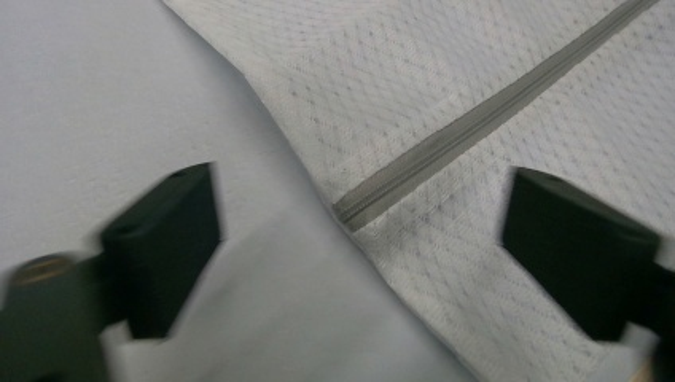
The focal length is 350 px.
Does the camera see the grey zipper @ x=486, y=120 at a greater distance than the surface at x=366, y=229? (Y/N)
Y
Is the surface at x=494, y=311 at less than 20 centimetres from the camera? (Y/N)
Y
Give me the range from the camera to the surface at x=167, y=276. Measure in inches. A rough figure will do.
3 inches
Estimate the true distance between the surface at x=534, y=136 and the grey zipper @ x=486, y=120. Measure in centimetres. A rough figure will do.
2 centimetres
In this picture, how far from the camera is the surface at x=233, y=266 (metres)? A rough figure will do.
0.12 metres
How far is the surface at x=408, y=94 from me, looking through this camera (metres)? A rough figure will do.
0.15 metres
